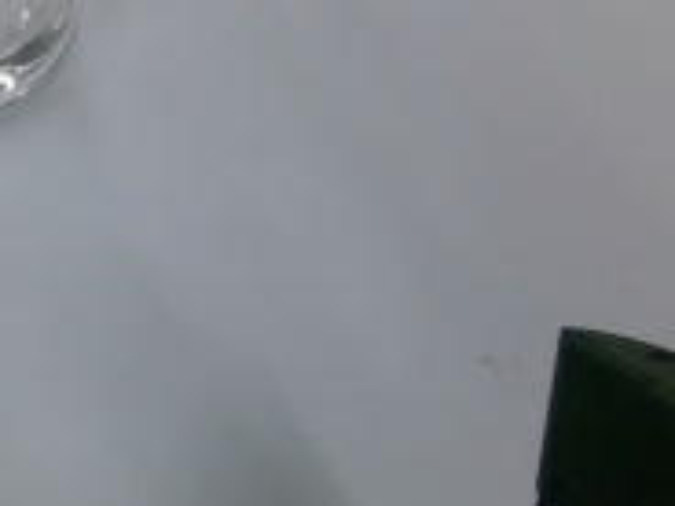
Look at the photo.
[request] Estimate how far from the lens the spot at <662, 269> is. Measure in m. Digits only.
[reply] 0.188
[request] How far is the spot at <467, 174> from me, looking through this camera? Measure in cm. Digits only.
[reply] 19.0
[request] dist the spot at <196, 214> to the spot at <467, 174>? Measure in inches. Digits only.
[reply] 2.4
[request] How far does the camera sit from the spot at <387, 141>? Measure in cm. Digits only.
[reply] 18.9
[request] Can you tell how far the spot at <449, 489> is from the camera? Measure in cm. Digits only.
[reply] 15.9
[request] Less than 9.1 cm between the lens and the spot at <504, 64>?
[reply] No
